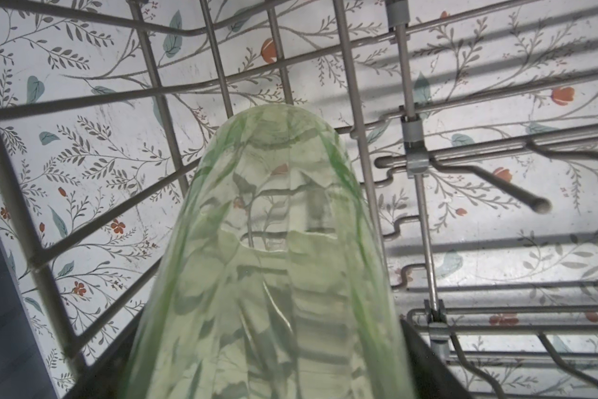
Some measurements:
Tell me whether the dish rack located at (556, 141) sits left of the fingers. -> No
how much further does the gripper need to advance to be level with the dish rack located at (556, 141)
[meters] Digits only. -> 0.108
